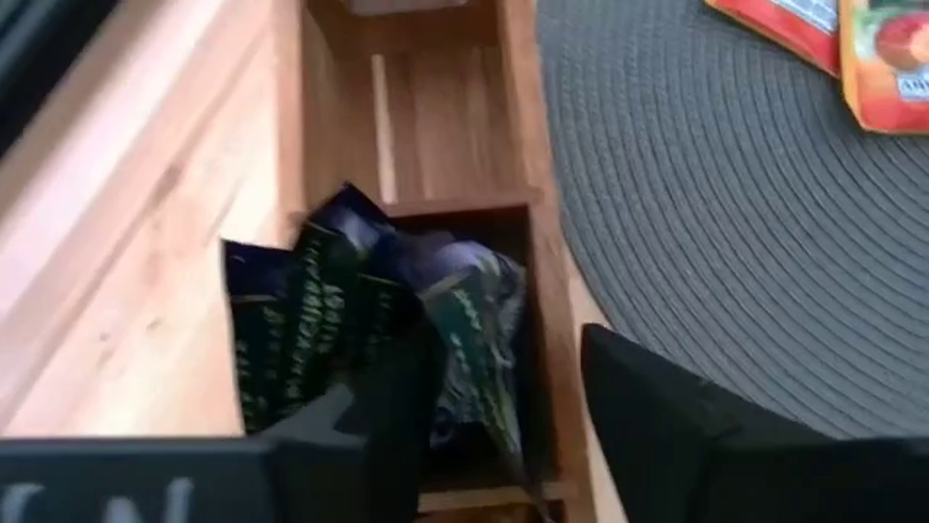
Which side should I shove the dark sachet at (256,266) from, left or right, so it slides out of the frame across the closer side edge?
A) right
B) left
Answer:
A
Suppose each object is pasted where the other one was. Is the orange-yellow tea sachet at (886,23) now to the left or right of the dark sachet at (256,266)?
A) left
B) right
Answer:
A
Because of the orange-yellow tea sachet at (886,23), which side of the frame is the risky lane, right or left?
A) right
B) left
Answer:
A
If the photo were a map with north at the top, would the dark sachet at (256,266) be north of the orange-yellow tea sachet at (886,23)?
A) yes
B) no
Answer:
B
